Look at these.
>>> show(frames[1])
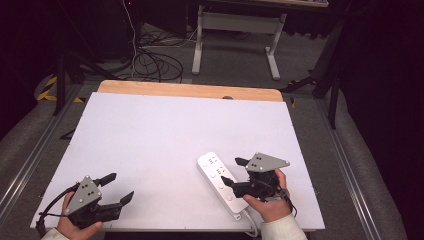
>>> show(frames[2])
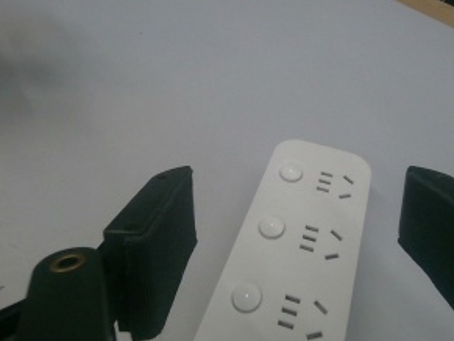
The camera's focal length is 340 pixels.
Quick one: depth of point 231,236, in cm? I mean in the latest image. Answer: around 22 cm
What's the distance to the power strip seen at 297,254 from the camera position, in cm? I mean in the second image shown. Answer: around 18 cm
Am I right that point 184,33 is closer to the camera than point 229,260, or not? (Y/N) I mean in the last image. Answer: N
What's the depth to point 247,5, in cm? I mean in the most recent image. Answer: around 43 cm
